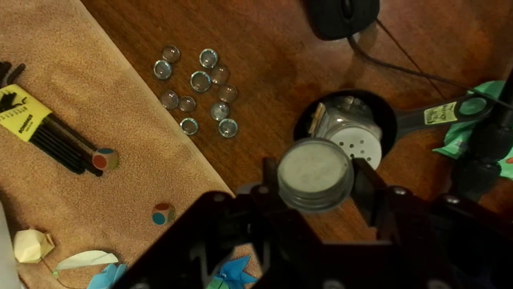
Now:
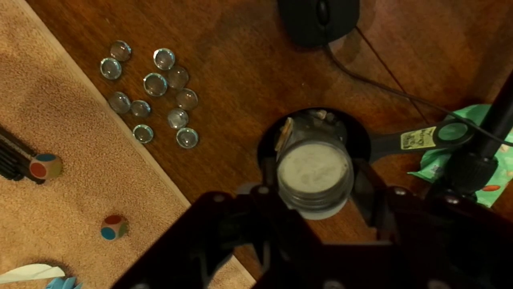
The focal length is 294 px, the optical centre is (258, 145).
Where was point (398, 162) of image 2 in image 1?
[423, 141]
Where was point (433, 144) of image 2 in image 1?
[455, 118]
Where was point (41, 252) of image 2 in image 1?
[96, 241]
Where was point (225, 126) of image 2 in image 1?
[262, 116]
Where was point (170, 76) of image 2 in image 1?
[213, 73]
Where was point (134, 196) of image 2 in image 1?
[180, 185]
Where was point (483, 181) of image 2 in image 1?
[506, 149]
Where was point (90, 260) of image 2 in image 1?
[140, 248]
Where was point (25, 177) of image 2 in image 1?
[85, 171]
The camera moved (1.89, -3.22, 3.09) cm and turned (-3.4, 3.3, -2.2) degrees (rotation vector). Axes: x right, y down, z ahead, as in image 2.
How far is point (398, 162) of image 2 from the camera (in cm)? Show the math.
Same point in image 1: (423, 141)
Lens distortion: small
Without the rotation = (423, 141) rotated by (3.4, -3.3, 2.2) degrees = (402, 130)
Disparity in y = 130 - 162 = -32 px
Pixels from centre = 130 - 145 = -15 px
Depth = (focal length * move down - pixels from centre * move ahead) / disparity = (294 * (-3.22) - (-15) * 3.09) / (-32) = (-946.68 - (-46.35)) / (-32) = -900.33 / (-32) = 28.1 cm
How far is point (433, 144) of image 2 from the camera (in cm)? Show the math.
Same point in image 1: (455, 118)
Lens distortion: small
Without the rotation = (455, 118) rotated by (3.4, -3.3, 2.2) degrees = (434, 109)
Disparity in y = 109 - 144 = -35 px
Pixels from centre = 109 - 145 = -36 px
Depth = (focal length * move down - pixels from centre * move ahead) / disparity = (294 * (-3.22) - (-36) * 3.09) / (-35) = (-946.68 - (-111.24)) / (-35) = -835.44 / (-35) = 23.9 cm
